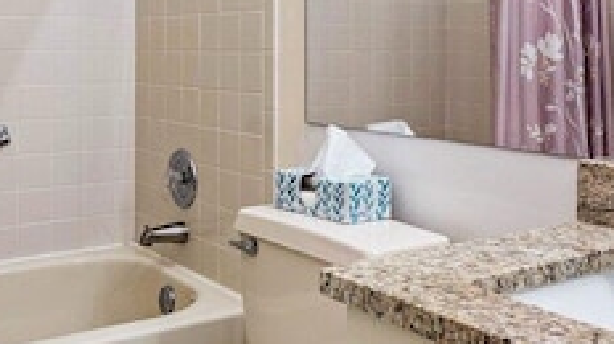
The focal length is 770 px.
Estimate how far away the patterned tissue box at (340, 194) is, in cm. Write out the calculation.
Edges: (273, 194), (392, 200)
Actual size: about 24.3 cm
Apparent size = sqrt((392 - 273)^2 + (200 - 194)^2) = 119 px
Depth = focal length * actual size / apparent size = 770 * 24.3 / 119 = 157.2 cm
